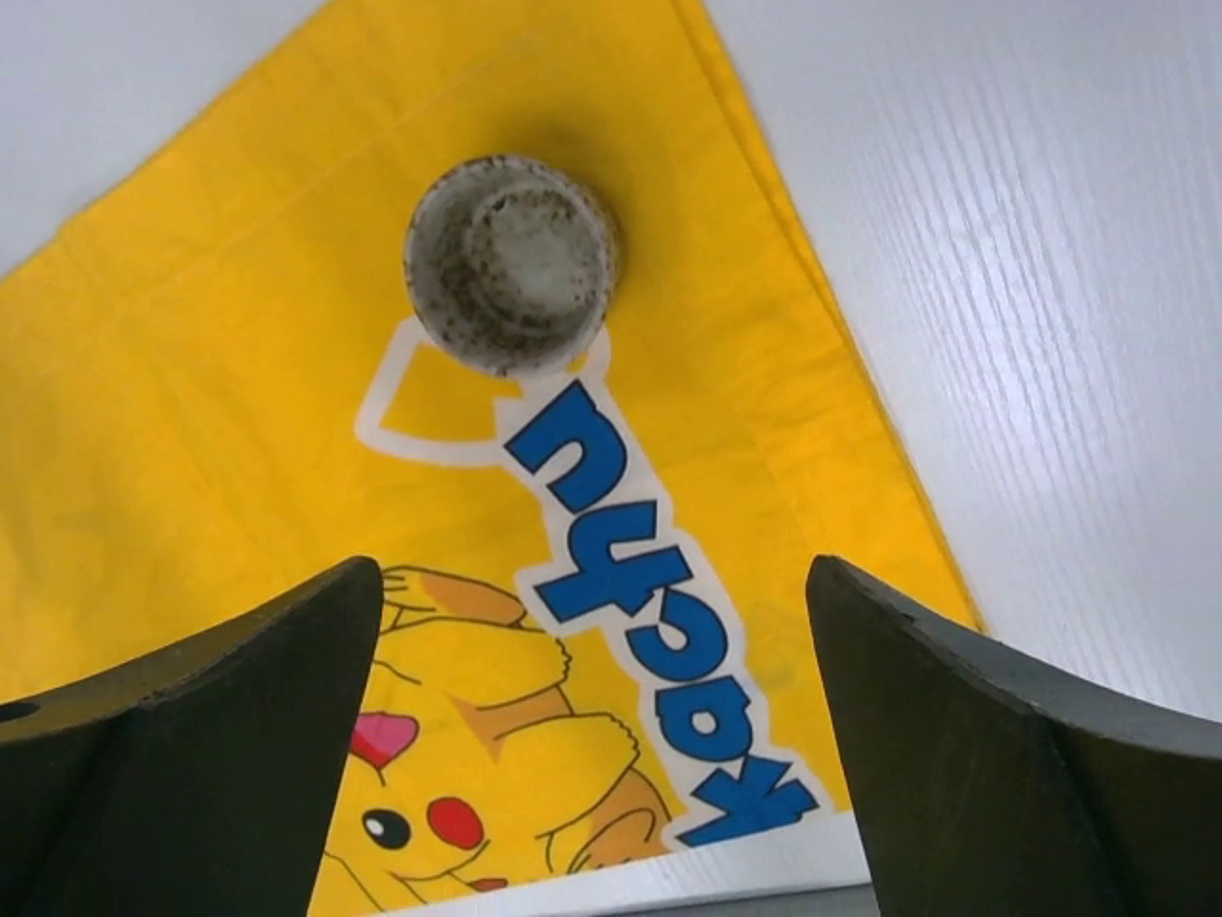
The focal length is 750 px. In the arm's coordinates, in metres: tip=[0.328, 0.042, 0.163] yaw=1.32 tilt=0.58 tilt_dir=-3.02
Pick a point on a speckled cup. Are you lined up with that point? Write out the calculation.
Speckled cup: at (510, 249)
Spot straight below the gripper: (687, 394)
Error right in the image ≈ -0.067 m
Error up in the image ≈ 0.052 m
Image right, in the arm's axes = (cos(yaw), sin(yaw)) = (cos(1.32), sin(1.32)) = (0.248, 0.969)
Image up, in the arm's axes = (-sin(yaw), cos(yaw)) = (-0.969, 0.248)
Move = error right · image right + error up · image up = -0.067 · (0.248, 0.969) + 0.052 · (-0.969, 0.248) = (-0.067, -0.052) m
New position = tip + move = (0.328, 0.042) + (-0.067, -0.052) = (0.261, -0.010) m
Distance to move = √((-0.067)² + (-0.052)²) = 0.085 m
Lined up (within 0.02 m)? 0.085 ≥ 0.02, so no
